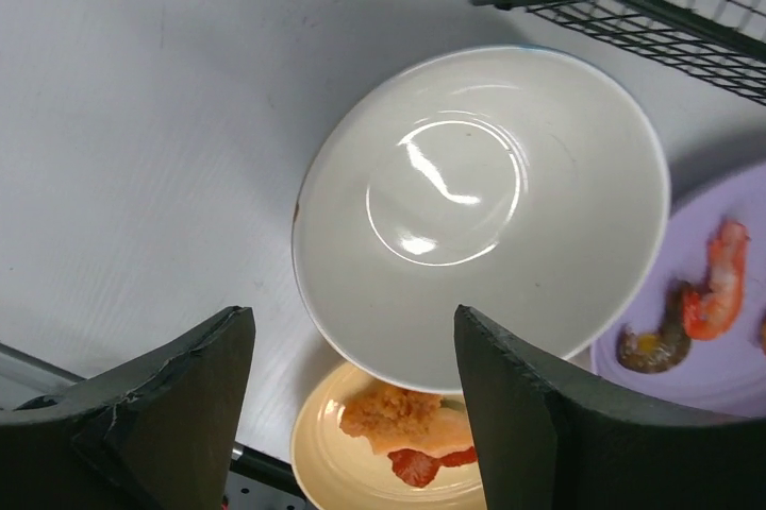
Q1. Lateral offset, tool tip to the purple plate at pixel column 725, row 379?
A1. 26.1cm to the right

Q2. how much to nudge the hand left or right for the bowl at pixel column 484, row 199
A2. 7.2cm to the right

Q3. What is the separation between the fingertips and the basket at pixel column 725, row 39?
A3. 23.7cm

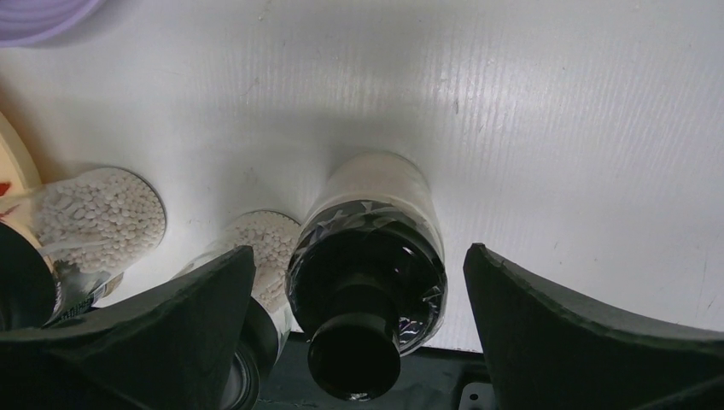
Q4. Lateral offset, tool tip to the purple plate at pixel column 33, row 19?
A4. 18.1cm to the left

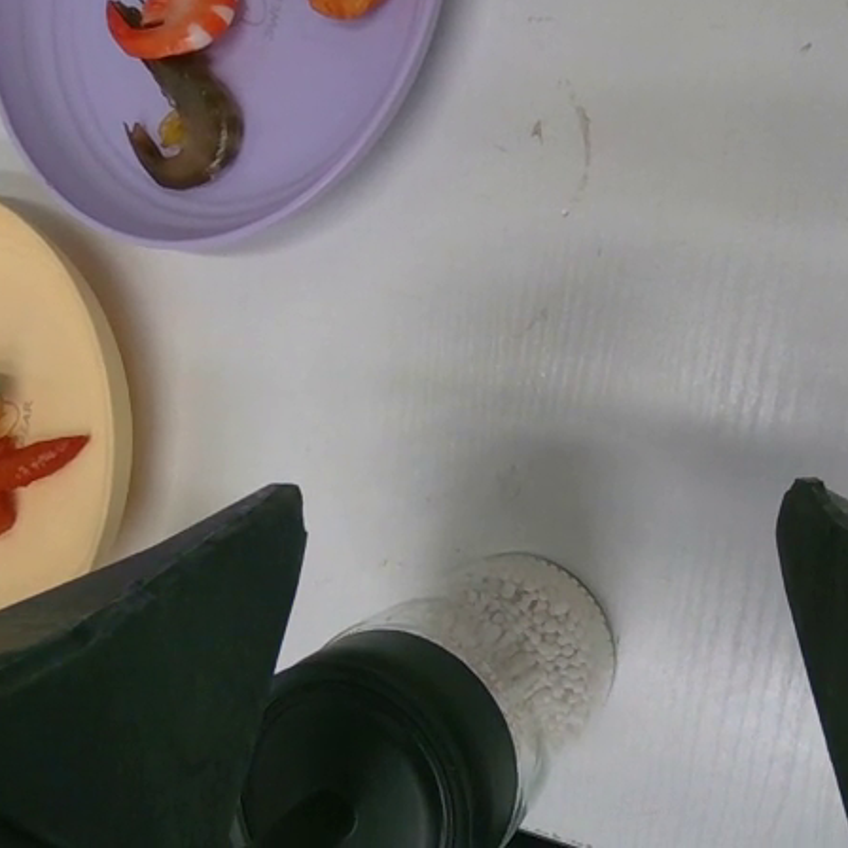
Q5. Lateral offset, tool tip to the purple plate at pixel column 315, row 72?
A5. 8.2cm to the left

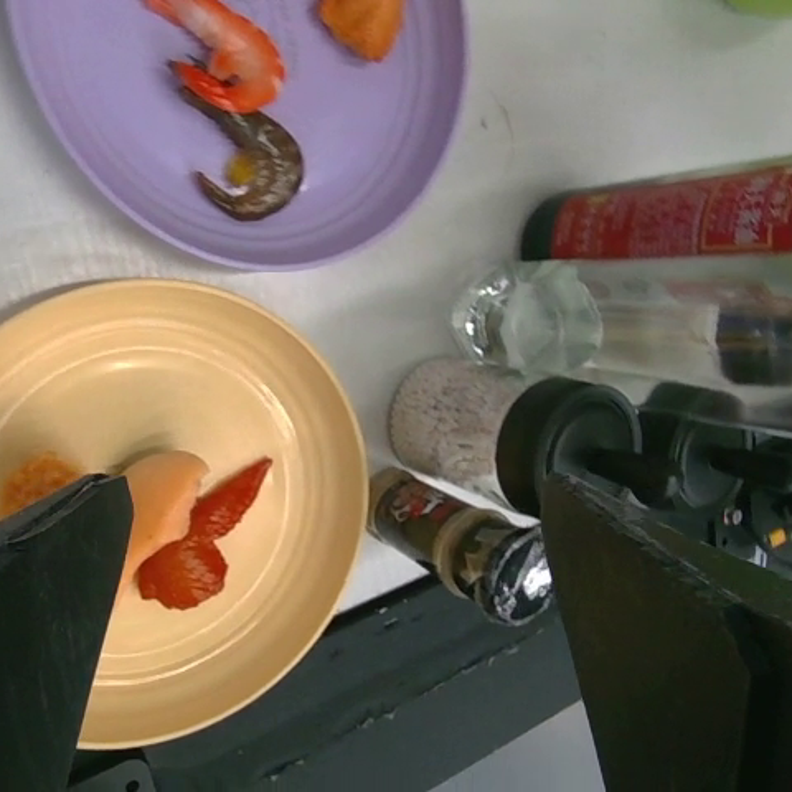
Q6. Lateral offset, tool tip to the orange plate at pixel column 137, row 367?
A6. 8.5cm to the left

